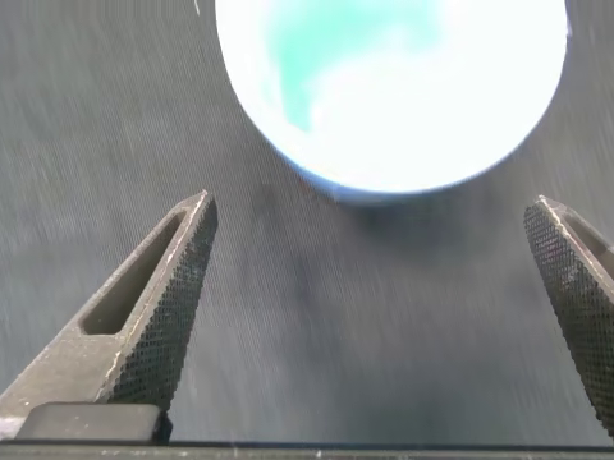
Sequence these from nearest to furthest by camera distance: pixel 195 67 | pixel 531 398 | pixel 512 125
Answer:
pixel 512 125
pixel 531 398
pixel 195 67

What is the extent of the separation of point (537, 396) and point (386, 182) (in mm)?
145

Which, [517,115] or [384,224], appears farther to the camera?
[384,224]

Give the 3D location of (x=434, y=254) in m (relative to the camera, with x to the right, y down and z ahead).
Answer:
(0.058, 0.011, 0.183)

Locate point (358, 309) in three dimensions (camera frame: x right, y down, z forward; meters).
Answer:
(0.023, 0.036, 0.184)

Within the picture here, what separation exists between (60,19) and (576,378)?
0.959ft

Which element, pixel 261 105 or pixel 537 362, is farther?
pixel 537 362

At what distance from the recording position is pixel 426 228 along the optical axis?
0.18 metres

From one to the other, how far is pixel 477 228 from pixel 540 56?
0.330ft

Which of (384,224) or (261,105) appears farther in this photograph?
(384,224)

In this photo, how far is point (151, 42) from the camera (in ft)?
0.66

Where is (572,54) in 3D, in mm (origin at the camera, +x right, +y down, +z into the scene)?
(125, -83, 186)

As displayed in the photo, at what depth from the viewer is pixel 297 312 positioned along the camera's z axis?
18.6 centimetres

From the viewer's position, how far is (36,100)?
0.664 ft

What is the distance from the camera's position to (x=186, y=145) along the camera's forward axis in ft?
0.64

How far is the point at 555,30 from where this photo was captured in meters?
0.09

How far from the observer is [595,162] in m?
0.18

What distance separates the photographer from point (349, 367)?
0.18m

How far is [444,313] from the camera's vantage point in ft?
0.59

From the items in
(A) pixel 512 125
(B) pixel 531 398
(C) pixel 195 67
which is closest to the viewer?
(A) pixel 512 125

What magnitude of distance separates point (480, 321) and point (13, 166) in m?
0.23

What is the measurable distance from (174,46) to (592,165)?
20.4cm

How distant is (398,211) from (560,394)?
0.355 feet
